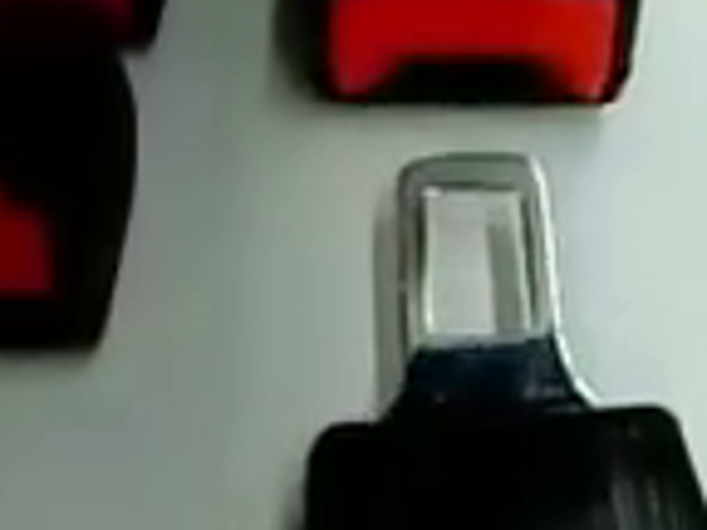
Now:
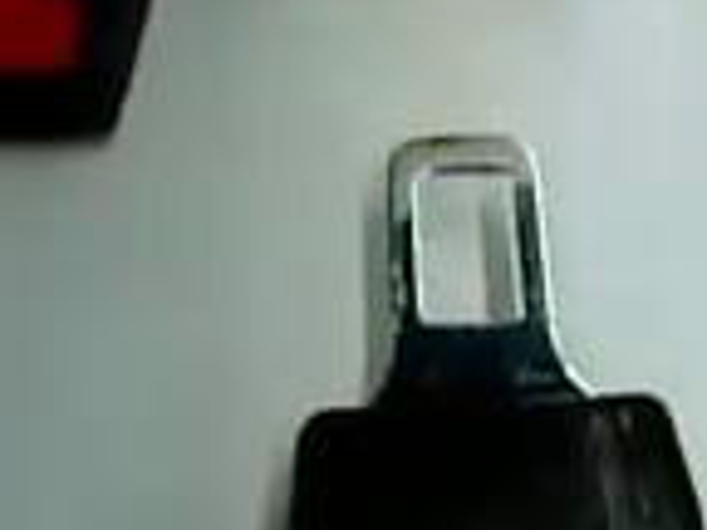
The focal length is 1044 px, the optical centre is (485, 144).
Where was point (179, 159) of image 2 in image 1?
[170, 369]
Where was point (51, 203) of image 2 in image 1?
[36, 416]
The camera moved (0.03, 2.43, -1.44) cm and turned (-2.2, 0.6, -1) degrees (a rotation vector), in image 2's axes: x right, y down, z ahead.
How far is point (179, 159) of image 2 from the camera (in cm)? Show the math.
In image 1: (170, 369)
Lens distortion: too large to triangulate
Estimated depth ≈ 16.2 cm
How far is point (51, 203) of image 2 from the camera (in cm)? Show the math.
In image 1: (36, 416)
Lens distortion: too large to triangulate
Estimated depth ≈ 15.6 cm
